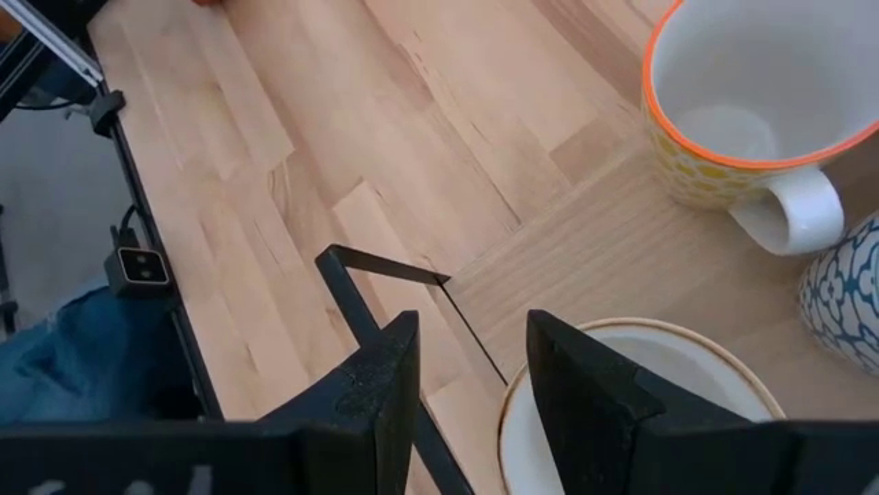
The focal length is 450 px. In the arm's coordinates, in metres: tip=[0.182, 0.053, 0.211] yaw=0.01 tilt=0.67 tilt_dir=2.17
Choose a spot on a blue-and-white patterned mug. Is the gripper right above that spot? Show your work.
Blue-and-white patterned mug: pixel (838, 286)
Where the gripper would land: (581, 332)
Gap right in the picture ≈ 0.107 m
Gap up in the picture ≈ 0.016 m
Picture right, in the arm's axes = (cos(yaw), sin(yaw)) = (cos(0.01), sin(0.01)) = (1.000, 0.010)
Picture up, in the arm's axes = (-sin(yaw), cos(yaw)) = (-0.010, 1.000)
Move = gap right × picture right + gap up × picture up = 0.107 × (1.000, 0.010) + 0.016 × (-0.010, 1.000) = (0.107, 0.017) m
Goal = tip + move = (0.182, 0.053) + (0.107, 0.017) = (0.289, 0.070) m
Distance to move = √(0.107² + 0.017²) = 0.108 m
Lined up (within 0.02 m)? 0.108 ≥ 0.02, so no
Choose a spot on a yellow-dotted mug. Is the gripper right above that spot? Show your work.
Yellow-dotted mug: pixel (761, 66)
Where the gripper would land: (581, 332)
Gap right in the picture ≈ 0.101 m
Gap up in the picture ≈ 0.126 m
Picture right, in the arm's axes = (cos(yaw), sin(yaw)) = (cos(0.01), sin(0.01)) = (1.000, 0.010)
Picture up, in the arm's axes = (-sin(yaw), cos(yaw)) = (-0.010, 1.000)
Move = gap right × picture right + gap up × picture up = 0.101 × (1.000, 0.010) + 0.126 × (-0.010, 1.000) = (0.100, 0.127) m
Goal = tip + move = (0.182, 0.053) + (0.100, 0.127) = (0.282, 0.180) m
Distance to move = √(0.100² + 0.127²) = 0.162 m
Lined up (within 0.02 m)? 0.162 ≥ 0.02, so no
